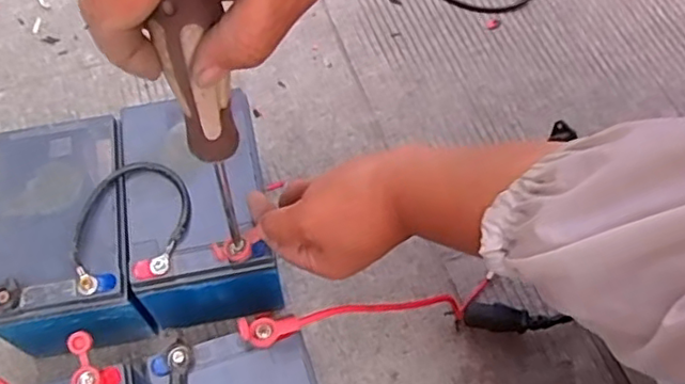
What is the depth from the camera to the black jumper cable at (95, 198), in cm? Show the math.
Opposite edges: (143, 161), (143, 278)
Physical size parallel to the image plane ≈ 8.2 cm
Apparent size = 278 - 161 = 117 px
Focal length ≈ 650 px
Distance = focal length × physical size / apparent size = 650 × 8.2 / 117 = 45.6 cm
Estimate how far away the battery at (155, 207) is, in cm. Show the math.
Opposite edges: (169, 99), (209, 323)
Physical size parallel to the image plane ≈ 17.6 cm
Apparent size = √((209 - 169)² + (323 - 99)²) = 228 px
Distance = focal length × physical size / apparent size = 650 × 17.6 / 228 = 50.2 cm
